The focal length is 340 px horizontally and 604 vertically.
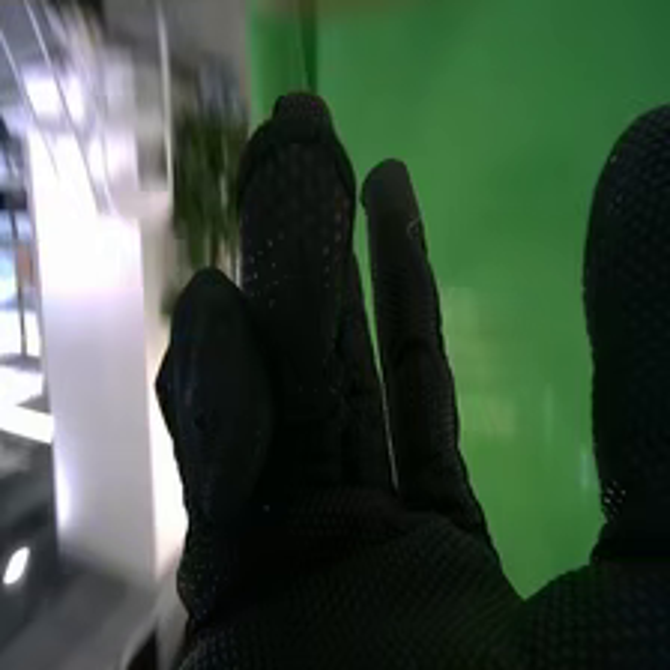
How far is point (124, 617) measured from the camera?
253.5cm

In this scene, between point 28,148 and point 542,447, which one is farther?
point 28,148

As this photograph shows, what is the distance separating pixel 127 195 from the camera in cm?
231.6

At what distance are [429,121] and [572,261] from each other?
0.484m

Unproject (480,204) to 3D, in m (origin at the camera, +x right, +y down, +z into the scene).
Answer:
(0.441, -0.224, 1.048)

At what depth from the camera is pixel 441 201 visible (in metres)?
1.093

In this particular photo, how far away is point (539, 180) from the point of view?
98.3 centimetres

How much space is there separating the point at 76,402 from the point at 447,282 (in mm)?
2903

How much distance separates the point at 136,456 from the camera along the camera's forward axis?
257.2cm

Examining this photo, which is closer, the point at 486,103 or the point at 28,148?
the point at 486,103

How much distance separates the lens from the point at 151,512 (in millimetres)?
2580

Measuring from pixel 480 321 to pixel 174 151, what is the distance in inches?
89.33

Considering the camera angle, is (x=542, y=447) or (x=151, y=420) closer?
(x=542, y=447)

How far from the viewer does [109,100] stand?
7.303ft

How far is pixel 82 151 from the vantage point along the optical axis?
222.7cm

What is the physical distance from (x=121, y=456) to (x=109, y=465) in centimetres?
12.7

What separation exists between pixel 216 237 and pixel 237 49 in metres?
0.798

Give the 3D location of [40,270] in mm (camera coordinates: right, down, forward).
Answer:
(-2322, -271, 2609)

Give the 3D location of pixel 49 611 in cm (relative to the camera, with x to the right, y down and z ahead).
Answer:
(-220.1, 119.7, 255.6)

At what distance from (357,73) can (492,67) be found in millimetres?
425

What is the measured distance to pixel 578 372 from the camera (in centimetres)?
98.8
